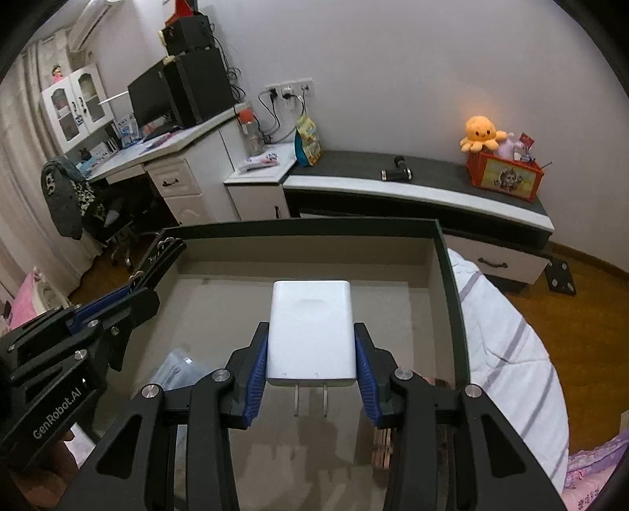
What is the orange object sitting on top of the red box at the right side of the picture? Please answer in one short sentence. It is a plush octopus toy.
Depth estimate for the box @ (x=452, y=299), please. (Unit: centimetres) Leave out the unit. 13.8
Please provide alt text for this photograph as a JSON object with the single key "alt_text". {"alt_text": "A robotic gripper holds a white power adapter above an open container in a bedroom with a desk and low cabinets."}
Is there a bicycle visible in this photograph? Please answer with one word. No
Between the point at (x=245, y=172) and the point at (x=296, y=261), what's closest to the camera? point at (x=296, y=261)
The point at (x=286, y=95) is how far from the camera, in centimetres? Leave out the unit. 95.5
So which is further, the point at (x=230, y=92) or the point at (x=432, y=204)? point at (x=230, y=92)
